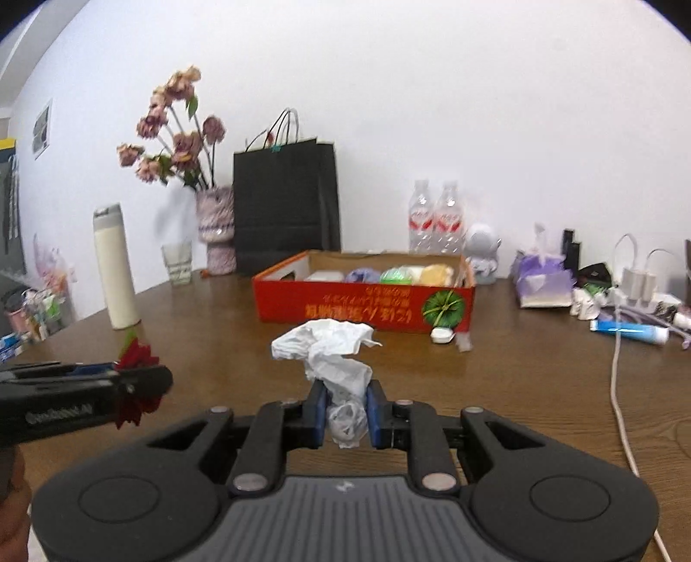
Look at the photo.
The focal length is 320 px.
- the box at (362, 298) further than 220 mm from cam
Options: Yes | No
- Yes
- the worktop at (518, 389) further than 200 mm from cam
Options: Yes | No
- Yes
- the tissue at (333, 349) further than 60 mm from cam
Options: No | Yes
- Yes
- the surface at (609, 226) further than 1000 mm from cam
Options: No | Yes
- No
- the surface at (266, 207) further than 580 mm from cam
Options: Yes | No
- Yes
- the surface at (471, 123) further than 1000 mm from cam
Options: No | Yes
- No
